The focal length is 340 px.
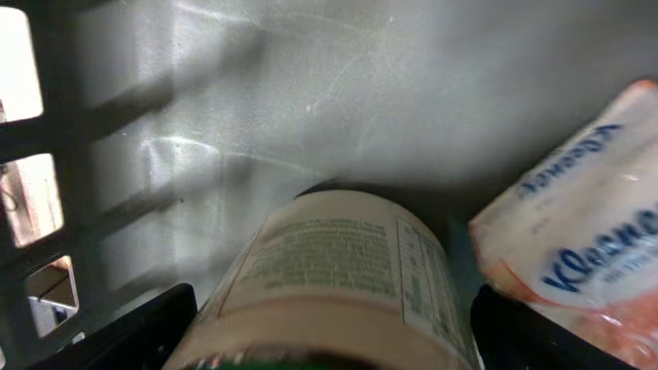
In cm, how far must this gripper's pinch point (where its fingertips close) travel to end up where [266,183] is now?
4.1

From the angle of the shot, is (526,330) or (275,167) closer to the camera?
(526,330)

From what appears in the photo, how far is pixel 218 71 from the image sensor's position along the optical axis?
0.093m

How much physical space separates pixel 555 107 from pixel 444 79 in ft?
0.095

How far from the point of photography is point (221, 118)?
9.9 centimetres

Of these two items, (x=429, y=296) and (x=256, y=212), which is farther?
(x=256, y=212)

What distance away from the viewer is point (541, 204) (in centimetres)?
7.8

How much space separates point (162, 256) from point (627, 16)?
152mm

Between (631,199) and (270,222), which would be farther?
(270,222)

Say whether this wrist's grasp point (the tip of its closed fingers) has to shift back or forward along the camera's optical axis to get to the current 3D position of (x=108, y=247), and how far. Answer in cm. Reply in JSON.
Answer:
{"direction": "forward", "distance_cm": 2.1}

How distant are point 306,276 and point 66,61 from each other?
0.084 metres

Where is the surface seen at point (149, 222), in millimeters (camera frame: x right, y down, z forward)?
(-64, 13, 116)

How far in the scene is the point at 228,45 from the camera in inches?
3.55

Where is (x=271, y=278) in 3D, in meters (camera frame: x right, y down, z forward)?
(-0.012, 0.019, 0.070)

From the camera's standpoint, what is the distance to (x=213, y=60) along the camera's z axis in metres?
0.092

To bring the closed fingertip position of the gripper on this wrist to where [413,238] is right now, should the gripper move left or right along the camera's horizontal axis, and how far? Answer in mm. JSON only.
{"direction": "right", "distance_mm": 23}

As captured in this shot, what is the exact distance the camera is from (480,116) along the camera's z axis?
0.288ft

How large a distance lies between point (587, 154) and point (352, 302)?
0.062 metres

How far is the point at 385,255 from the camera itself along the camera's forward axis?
7.6 centimetres

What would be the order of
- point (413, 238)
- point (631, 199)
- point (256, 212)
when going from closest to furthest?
1. point (631, 199)
2. point (413, 238)
3. point (256, 212)

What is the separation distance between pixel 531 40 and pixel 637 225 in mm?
47

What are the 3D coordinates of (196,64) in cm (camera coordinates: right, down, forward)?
(-3.8, -3.4, 9.3)

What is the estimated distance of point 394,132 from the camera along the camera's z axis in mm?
93

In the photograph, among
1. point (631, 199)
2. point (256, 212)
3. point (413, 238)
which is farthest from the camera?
point (256, 212)

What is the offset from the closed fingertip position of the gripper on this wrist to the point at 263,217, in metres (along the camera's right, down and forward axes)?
(-0.021, -0.023, 0.015)

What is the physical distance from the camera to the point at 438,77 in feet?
0.281

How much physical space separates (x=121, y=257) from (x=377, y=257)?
0.098m
